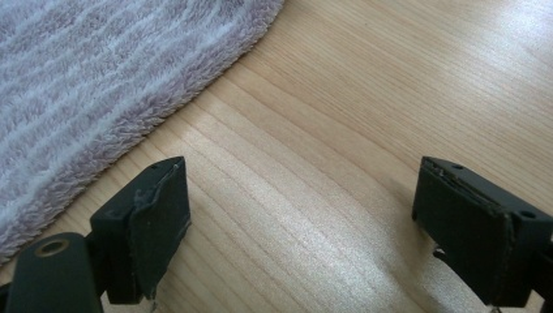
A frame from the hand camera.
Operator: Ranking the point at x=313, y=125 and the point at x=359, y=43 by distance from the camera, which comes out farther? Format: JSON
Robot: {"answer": "point at x=359, y=43"}
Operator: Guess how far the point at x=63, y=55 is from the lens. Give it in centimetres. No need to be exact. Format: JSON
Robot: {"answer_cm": 14}
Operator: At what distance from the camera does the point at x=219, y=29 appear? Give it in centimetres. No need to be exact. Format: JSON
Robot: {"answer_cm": 15}
